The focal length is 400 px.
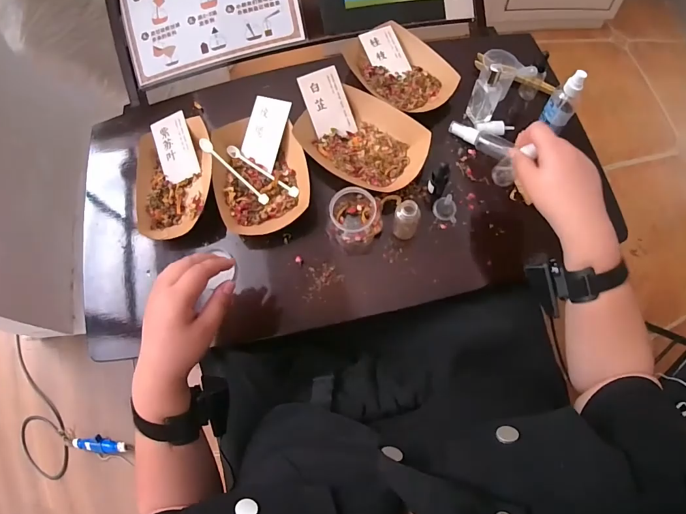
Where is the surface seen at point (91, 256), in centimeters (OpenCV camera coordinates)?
(-138.7, 4.0, 190.1)

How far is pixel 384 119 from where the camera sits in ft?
1.717

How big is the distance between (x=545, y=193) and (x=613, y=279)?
115 millimetres

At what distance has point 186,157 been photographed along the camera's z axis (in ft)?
1.758

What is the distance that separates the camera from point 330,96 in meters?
0.522

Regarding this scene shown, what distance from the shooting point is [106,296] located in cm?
189.7

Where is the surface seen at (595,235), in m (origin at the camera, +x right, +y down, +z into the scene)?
(0.246, -0.015, 0.336)

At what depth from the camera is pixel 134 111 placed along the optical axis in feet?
2.043

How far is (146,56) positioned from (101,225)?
170.6 centimetres

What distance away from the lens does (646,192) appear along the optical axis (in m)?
1.168

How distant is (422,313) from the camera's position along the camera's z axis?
0.534m

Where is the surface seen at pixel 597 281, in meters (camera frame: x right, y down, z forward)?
(0.247, 0.031, 0.337)

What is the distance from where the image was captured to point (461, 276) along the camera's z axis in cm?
48.6

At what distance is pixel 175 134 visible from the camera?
532 mm
